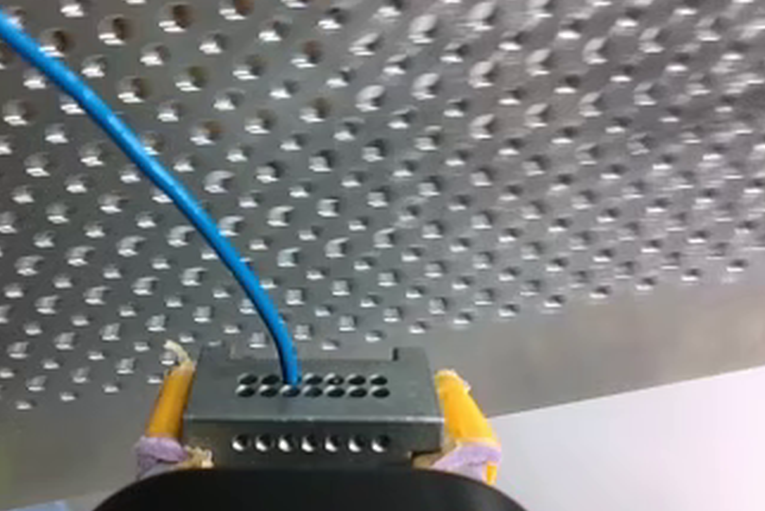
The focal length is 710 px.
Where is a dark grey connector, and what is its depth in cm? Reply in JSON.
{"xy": [310, 400], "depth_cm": 11.6}
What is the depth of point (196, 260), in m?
0.29
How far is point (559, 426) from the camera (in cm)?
41.5
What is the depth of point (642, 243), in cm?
30.3
